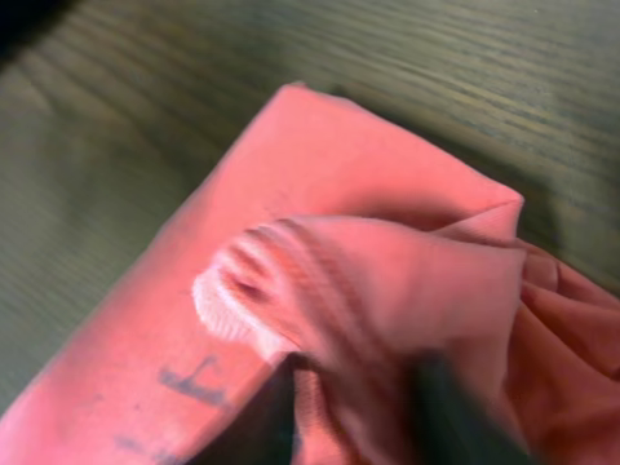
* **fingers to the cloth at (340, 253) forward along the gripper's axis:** 1.8 centimetres
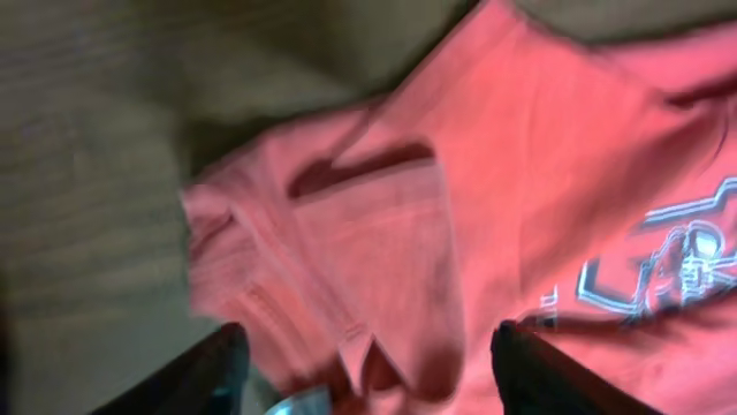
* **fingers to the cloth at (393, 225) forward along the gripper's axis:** 7.8 centimetres
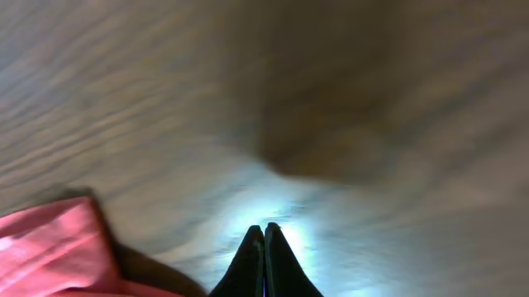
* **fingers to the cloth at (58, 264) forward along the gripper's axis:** 2.9 centimetres
